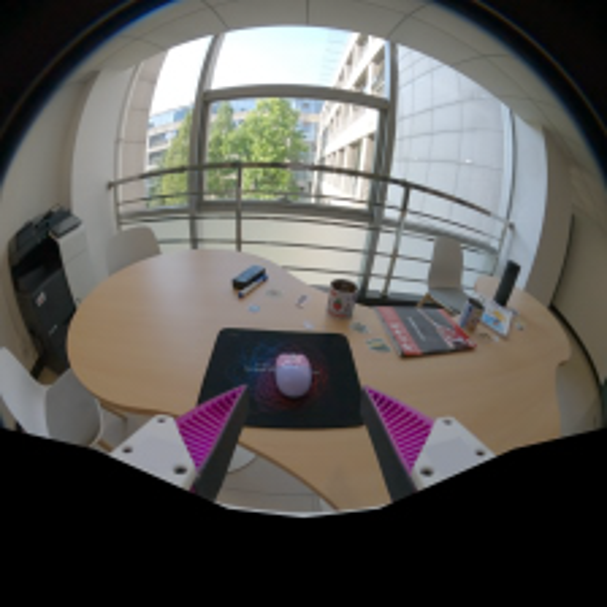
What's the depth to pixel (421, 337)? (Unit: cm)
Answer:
Around 57 cm
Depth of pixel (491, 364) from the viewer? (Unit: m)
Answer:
Around 0.48 m
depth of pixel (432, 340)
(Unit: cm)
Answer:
Around 56 cm
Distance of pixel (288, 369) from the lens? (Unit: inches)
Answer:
Around 15 in
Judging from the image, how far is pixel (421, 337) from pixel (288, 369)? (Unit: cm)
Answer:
Around 38 cm
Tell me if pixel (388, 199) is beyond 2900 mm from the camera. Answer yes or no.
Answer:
No
